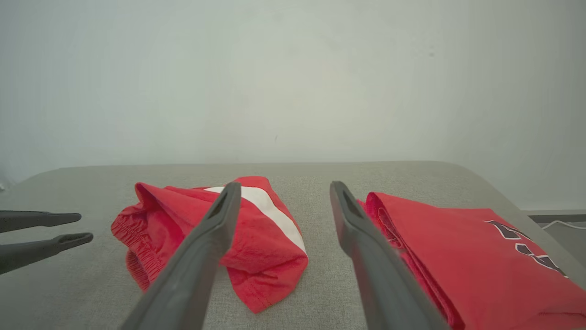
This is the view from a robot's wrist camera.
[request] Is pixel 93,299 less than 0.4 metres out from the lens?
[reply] yes
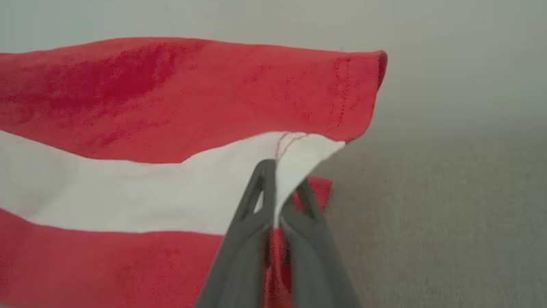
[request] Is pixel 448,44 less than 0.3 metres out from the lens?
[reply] no
